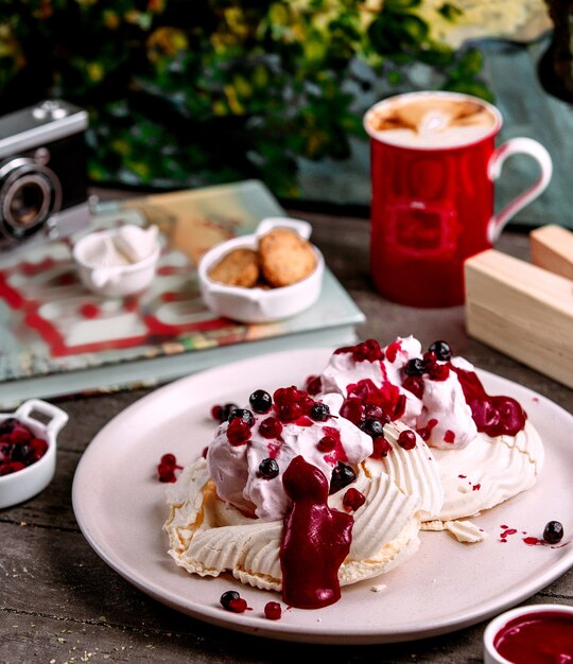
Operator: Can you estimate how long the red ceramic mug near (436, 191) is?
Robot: 0.135 m
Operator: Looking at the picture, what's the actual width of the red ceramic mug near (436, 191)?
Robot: 0.096 m
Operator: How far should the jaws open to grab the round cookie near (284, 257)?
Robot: 0.035 m
